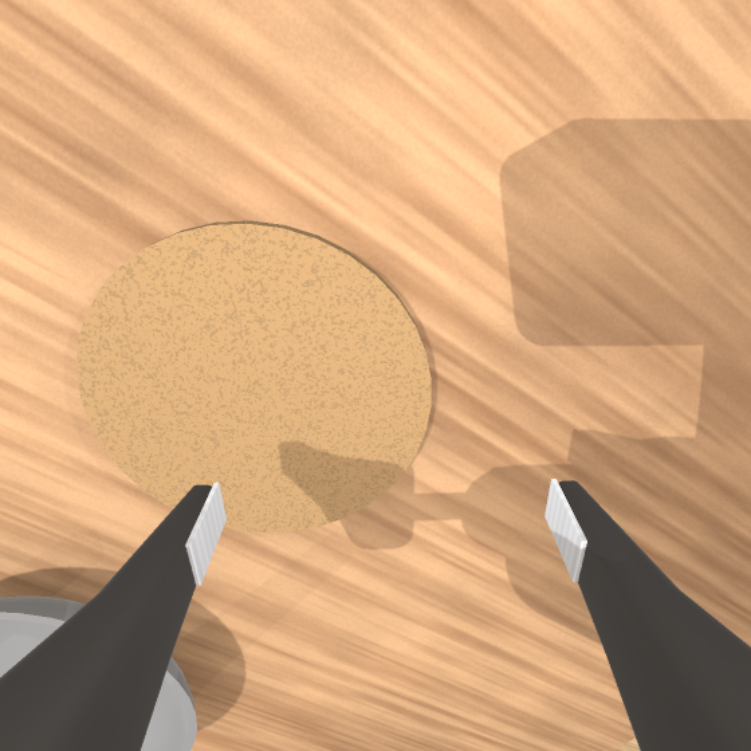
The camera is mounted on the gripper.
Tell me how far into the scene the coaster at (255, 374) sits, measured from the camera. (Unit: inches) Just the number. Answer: 4.8
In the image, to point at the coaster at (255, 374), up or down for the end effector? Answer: up
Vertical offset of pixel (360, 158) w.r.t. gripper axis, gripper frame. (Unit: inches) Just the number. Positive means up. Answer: 2.6
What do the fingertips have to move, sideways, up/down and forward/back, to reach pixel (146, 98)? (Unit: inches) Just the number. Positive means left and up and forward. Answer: 1.9, 3.0, 1.2
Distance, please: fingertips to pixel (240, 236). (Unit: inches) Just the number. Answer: 2.6
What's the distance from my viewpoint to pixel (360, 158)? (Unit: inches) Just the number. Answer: 4.2
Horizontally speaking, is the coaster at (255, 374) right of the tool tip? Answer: no
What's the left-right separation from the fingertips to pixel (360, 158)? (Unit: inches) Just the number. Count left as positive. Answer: 0.2
